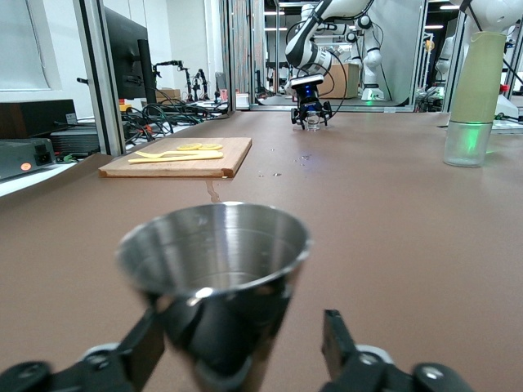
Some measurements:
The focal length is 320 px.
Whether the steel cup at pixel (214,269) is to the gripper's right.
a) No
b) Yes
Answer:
a)
